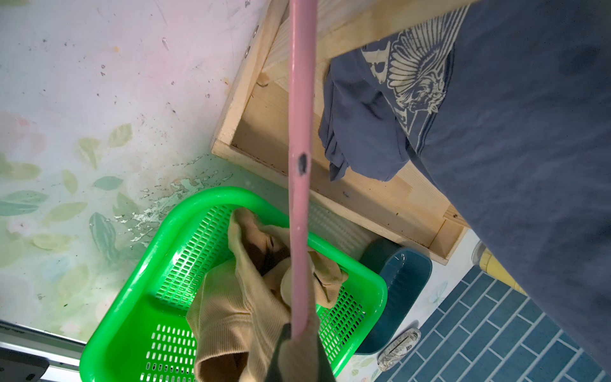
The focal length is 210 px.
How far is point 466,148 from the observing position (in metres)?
0.176

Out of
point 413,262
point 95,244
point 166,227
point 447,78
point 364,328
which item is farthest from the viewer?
point 413,262

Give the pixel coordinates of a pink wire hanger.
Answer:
(299,159)

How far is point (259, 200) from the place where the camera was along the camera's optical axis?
0.749 feet

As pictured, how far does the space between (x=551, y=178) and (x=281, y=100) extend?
267 millimetres

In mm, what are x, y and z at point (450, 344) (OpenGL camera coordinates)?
(487, -418, -682)

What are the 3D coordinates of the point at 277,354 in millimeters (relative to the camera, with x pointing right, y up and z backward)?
(-7, -48, -73)

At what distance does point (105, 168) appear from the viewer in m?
0.244

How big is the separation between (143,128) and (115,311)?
0.181 meters

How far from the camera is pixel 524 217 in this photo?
145mm

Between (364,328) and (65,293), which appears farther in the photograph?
(364,328)

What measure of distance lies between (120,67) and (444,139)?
0.325 meters

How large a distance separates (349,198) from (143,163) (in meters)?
0.311

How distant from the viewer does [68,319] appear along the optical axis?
279mm

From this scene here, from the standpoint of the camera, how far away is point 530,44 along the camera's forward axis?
134 millimetres

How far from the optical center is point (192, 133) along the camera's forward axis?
0.871ft

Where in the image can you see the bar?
[302,223]

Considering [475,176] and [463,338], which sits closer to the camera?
[475,176]

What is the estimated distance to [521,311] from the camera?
62.6 centimetres
